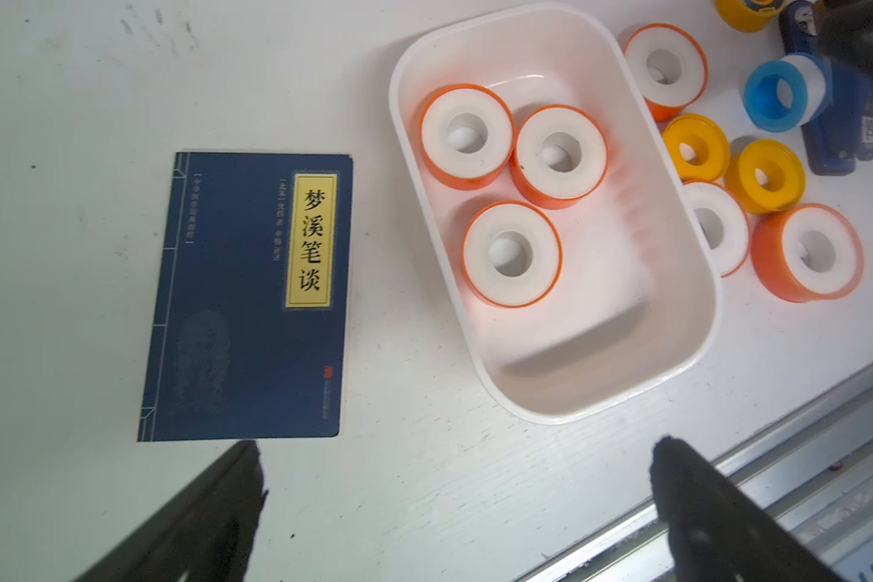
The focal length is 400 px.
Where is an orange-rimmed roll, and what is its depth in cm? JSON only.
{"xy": [806, 241], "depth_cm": 31.6}
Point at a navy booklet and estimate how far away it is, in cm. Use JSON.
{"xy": [246, 348], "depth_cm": 27.0}
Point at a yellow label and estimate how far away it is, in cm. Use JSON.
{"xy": [314, 188], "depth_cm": 29.6}
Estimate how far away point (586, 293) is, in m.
0.305
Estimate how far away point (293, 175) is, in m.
0.297
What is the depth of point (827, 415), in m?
0.309
